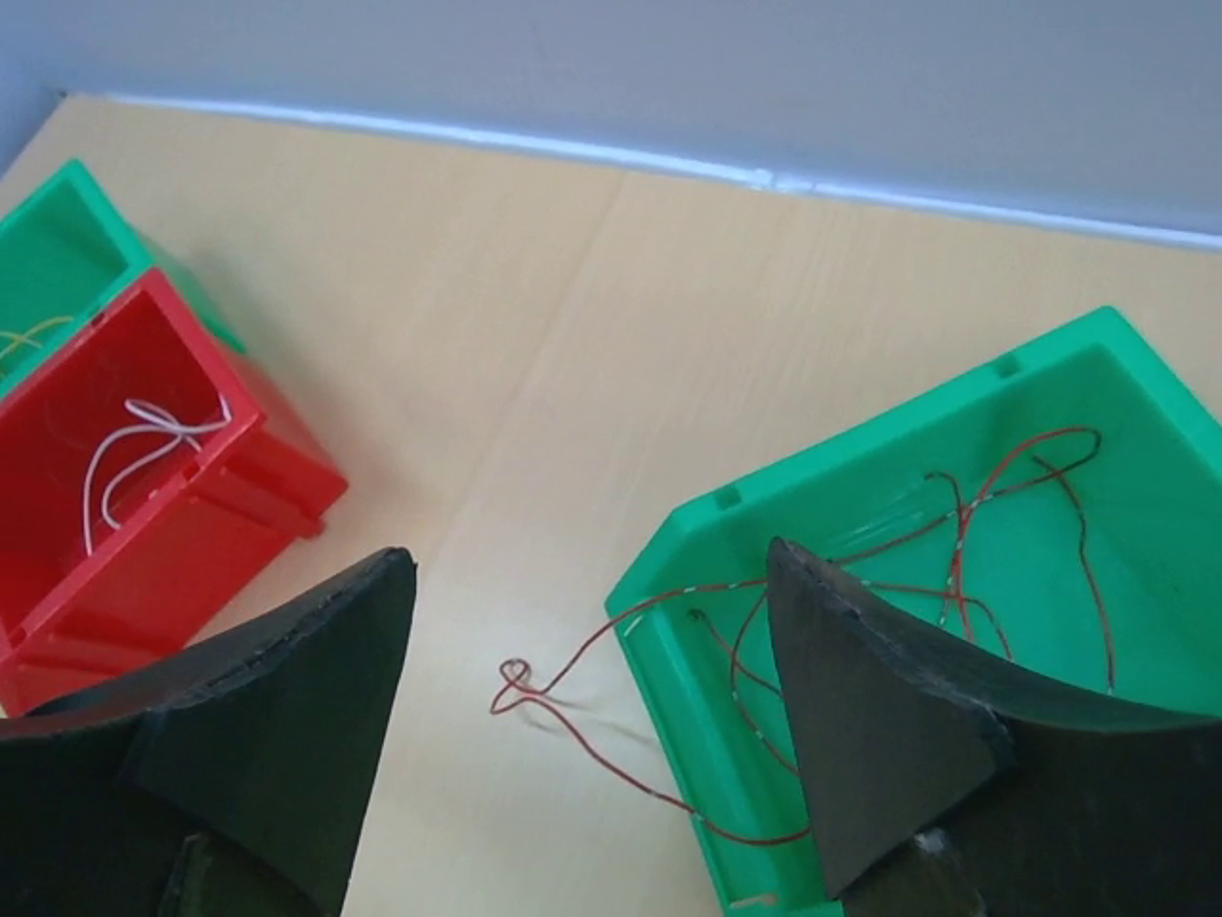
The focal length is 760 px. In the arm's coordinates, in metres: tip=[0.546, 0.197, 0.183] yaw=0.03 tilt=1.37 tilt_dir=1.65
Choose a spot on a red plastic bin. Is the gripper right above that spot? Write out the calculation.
Red plastic bin: at (210, 514)
Spot straight below the gripper: (689, 678)
Error right in the image ≈ -0.196 m
Error up in the image ≈ 0.078 m
Image right, in the arm's axes = (cos(yaw), sin(yaw)) = (cos(0.03), sin(0.03)) = (1.000, 0.030)
Image up, in the arm's axes = (-sin(yaw), cos(yaw)) = (-0.030, 1.000)
Move = error right · image right + error up · image up = -0.196 · (1.000, 0.030) + 0.078 · (-0.030, 1.000) = (-0.198, 0.072) m
Goal = tip + move = (0.546, 0.197) + (-0.198, 0.072) = (0.348, 0.269) m
Length of the move = √((-0.198)² + 0.072²) = 0.211 m
Lined up (within 0.02 m)? 0.211 ≥ 0.02, so no
